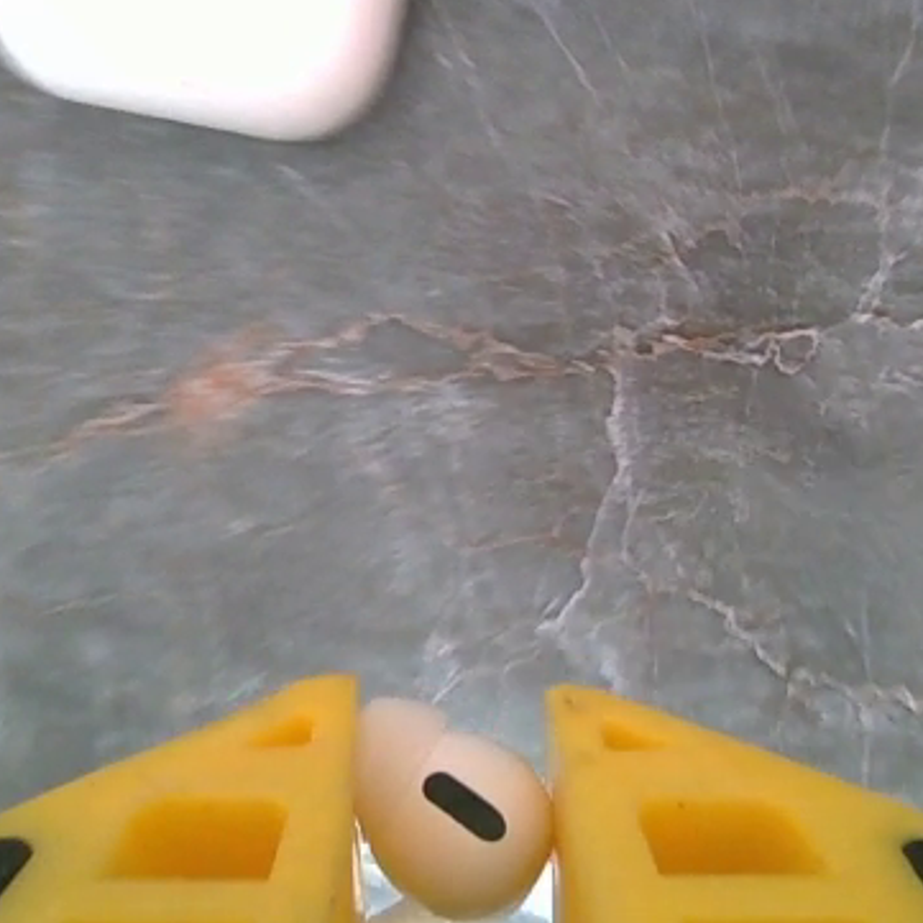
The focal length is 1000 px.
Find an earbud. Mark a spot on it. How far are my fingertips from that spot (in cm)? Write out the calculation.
Where the fingertips would meet: at (466, 730), depth ≈ 9.3 cm
Earbud: at (448, 804), depth ≈ 8.2 cm
Forward = object depth − fingertip depth = 8.2 − 9.3 = -1.1 cm
Right of the fingertips ≈ -0.2 cm
Down from the fingertips ≈ 0.2 cm
Straight-line distance = √(forward² + right² + down²) = √((-1.1)² + (-0.2)² + 0.2²) = 1.1 cm
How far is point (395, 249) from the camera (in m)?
0.145
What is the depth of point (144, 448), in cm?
15.6
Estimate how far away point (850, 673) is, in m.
0.134
